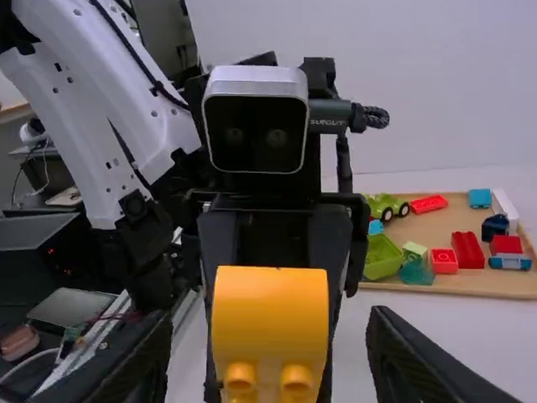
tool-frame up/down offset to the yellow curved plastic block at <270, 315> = up 0.9 cm
